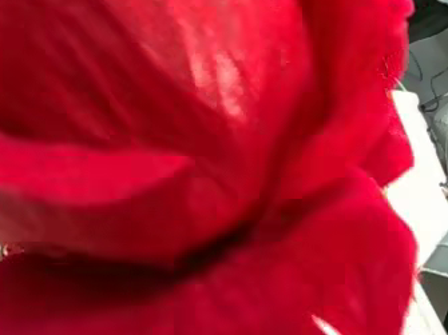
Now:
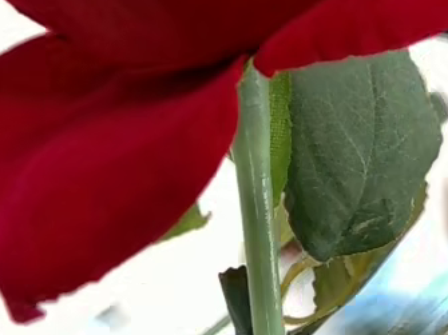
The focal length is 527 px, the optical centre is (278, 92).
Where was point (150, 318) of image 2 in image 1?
out of view
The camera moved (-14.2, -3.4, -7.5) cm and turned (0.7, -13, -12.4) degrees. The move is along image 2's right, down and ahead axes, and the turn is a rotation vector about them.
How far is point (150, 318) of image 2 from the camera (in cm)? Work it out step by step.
Same point in image 1: out of view, so can't triangulate
Estimated depth ≈ 39.5 cm
